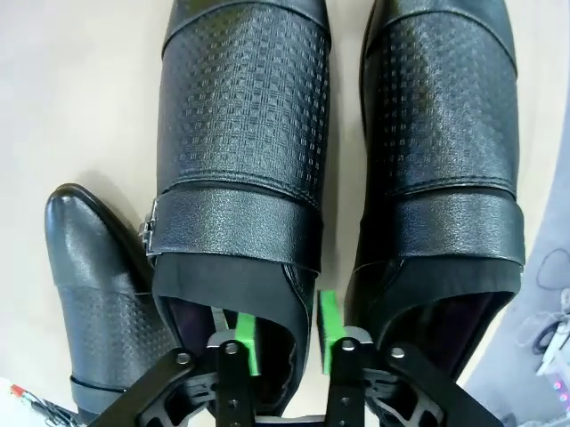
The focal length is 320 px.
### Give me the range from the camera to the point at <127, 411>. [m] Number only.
0.070

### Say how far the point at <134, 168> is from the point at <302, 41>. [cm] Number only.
13.4

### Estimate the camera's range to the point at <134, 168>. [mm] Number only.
192

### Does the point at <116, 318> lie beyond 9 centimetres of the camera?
Yes

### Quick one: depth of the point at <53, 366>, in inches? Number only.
12.6

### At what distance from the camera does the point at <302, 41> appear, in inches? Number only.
4.5

